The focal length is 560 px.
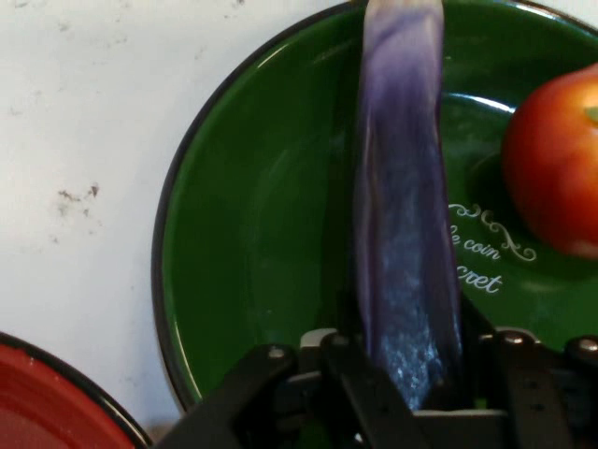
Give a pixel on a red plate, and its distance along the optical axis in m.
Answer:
(47,397), 0.191 m

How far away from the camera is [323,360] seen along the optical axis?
13.0 cm

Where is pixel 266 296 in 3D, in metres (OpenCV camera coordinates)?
(-0.013, 0.030, 0.229)

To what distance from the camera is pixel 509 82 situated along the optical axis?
0.847 ft

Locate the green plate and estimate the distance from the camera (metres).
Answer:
(253, 243), 0.235 metres

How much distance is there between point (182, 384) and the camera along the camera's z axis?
0.19 metres

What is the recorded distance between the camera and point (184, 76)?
265mm

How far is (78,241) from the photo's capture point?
238 mm

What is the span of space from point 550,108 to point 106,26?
20.2 centimetres

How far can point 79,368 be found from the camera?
222 millimetres

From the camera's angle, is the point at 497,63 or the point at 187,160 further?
the point at 497,63

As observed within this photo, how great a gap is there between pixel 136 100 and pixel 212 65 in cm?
3.9

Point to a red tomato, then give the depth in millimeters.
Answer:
(556, 167), 196 millimeters

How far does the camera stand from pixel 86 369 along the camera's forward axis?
222 millimetres

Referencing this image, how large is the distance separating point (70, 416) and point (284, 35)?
164 mm

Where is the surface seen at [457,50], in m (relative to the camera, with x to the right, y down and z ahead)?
(0.070, -0.077, 0.253)

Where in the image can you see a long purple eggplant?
(405, 234)

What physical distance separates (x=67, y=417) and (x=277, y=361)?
99 mm

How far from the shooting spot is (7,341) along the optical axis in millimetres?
192

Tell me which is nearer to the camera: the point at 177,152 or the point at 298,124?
the point at 177,152
